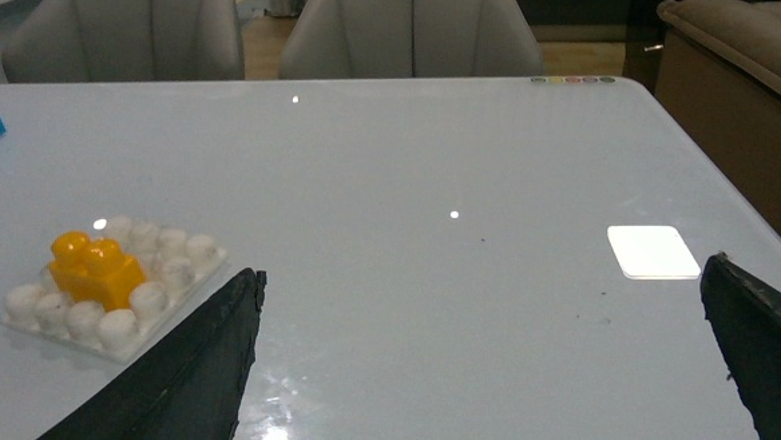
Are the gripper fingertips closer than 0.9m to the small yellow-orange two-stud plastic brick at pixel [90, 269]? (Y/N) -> Y
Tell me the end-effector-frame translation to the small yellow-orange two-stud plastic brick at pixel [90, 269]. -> left 0.252m, then down 0.202m, then forward 0.222m
